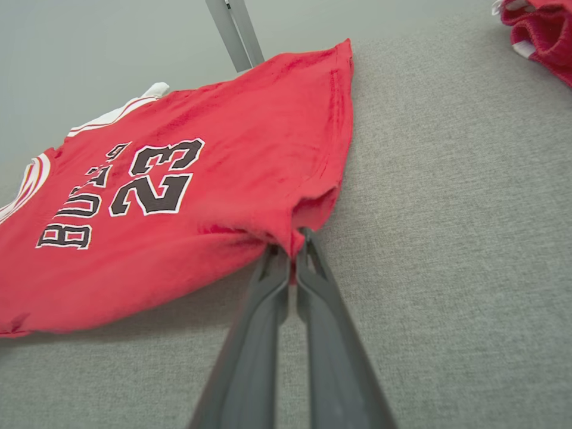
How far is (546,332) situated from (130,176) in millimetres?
316

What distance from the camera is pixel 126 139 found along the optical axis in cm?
34.0

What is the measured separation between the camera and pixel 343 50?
0.967 ft

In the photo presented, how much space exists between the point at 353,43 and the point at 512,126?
0.223m

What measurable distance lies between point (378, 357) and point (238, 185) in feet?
0.462

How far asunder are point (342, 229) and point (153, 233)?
139 mm

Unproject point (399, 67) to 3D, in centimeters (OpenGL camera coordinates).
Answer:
(10.7, 13.8, -27.3)

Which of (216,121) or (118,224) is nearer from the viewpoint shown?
(118,224)

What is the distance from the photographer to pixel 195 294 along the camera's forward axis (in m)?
0.186

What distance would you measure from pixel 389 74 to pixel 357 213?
163 mm

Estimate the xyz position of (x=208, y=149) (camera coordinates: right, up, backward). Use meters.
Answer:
(-0.070, 0.058, -0.262)

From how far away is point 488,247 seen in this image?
0.150m

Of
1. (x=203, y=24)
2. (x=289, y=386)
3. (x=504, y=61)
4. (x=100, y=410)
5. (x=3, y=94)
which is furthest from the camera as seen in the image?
(x=3, y=94)

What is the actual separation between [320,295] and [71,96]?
37.73 inches

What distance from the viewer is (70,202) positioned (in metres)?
0.285

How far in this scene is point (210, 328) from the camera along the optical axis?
17.1cm

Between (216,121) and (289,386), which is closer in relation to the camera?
(289,386)

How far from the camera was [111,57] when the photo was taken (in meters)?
0.684

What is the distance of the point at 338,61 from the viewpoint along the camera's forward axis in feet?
0.921

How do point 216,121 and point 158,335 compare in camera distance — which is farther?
point 216,121

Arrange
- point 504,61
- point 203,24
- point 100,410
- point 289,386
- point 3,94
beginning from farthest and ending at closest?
point 3,94 → point 203,24 → point 504,61 → point 100,410 → point 289,386

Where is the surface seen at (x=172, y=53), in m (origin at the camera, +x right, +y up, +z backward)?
(-0.269, 0.381, -0.681)

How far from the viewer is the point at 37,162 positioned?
0.375 metres
